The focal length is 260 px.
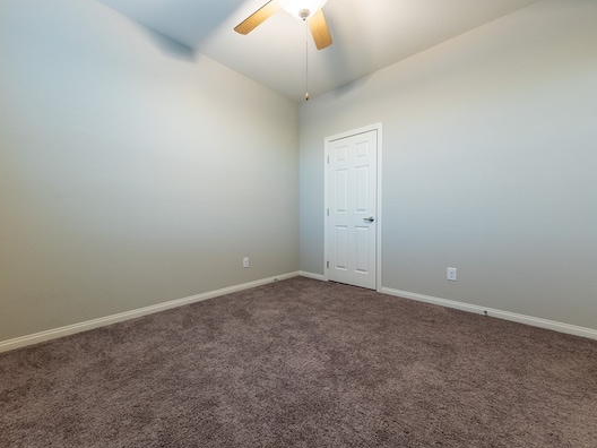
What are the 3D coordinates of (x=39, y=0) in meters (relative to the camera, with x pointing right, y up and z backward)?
(-1.90, 1.63, -1.71)

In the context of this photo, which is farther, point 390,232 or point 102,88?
point 390,232

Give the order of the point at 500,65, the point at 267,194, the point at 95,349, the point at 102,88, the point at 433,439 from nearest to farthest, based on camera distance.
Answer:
1. the point at 433,439
2. the point at 95,349
3. the point at 102,88
4. the point at 500,65
5. the point at 267,194

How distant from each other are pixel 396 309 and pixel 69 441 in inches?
99.3

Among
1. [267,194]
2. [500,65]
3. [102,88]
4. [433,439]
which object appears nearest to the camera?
[433,439]

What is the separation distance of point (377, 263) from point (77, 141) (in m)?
3.22

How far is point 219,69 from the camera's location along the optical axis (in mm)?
2902

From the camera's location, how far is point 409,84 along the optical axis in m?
2.94

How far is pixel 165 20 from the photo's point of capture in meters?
2.22

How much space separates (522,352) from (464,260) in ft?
3.11

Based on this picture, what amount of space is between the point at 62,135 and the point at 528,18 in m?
3.89

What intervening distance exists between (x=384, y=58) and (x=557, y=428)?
322cm

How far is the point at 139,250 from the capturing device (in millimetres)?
2288

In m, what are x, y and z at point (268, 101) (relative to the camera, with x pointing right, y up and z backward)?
(-0.44, 1.70, -3.52)

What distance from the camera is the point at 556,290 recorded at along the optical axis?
87.5 inches

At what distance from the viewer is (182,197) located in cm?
261

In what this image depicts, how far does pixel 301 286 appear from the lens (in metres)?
3.39

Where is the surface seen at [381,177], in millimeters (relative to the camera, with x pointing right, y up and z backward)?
(977, 568, -3178)

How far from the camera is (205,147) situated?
2.79 metres

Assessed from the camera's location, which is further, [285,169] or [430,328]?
[285,169]

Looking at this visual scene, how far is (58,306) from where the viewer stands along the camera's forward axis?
183 centimetres

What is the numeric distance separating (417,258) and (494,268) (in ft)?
2.16

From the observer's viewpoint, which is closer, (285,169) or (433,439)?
(433,439)
